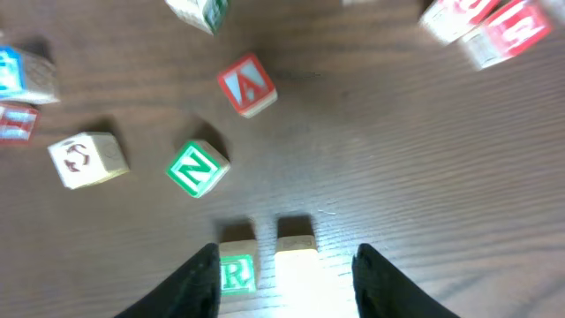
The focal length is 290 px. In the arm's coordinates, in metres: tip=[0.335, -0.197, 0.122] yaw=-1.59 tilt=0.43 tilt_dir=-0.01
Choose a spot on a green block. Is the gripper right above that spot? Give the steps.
Green block: pixel (236, 265)
Going straight down, the gripper lands at: (284, 197)
Offset right in the picture ≈ -0.032 m
Offset up in the picture ≈ -0.043 m
Picture right, in the arm's axes = (cos(yaw), sin(yaw)) = (cos(-1.59), sin(-1.59)) = (-0.019, -1.000)
Picture up, in the arm's axes = (-sin(yaw), cos(yaw)) = (1.000, -0.019)
Move = offset right * picture right + offset up * picture up = -0.032 * (-0.019, -1.000) + (-0.043) * (1.000, -0.019) = (-0.042, 0.033) m
Target = tip + move = (0.335, -0.197) + (-0.042, 0.033) = (0.293, -0.164) m
Distance to move = sqrt((-0.042)^2 + 0.033^2) = 0.053 m
Lined up (within 0.02 m)? 0.053 >= 0.02, so no
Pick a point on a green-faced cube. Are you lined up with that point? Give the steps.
Green-faced cube: pixel (199, 167)
Going straight down, the gripper lands at: (284, 197)
Offset right in the picture ≈ -0.057 m
Offset up in the picture ≈ 0.025 m
Picture right, in the arm's axes = (cos(yaw), sin(yaw)) = (cos(-1.59), sin(-1.59)) = (-0.019, -1.000)
Picture up, in the arm's axes = (-sin(yaw), cos(yaw)) = (1.000, -0.019)
Move = offset right * picture right + offset up * picture up = -0.057 * (-0.019, -1.000) + 0.025 * (1.000, -0.019) = (0.026, 0.057) m
Target = tip + move = (0.335, -0.197) + (0.026, 0.057) = (0.361, -0.140) m
Distance to move = sqrt(0.026^2 + 0.057^2) = 0.063 m
Lined up (within 0.02 m)? 0.063 >= 0.02, so no
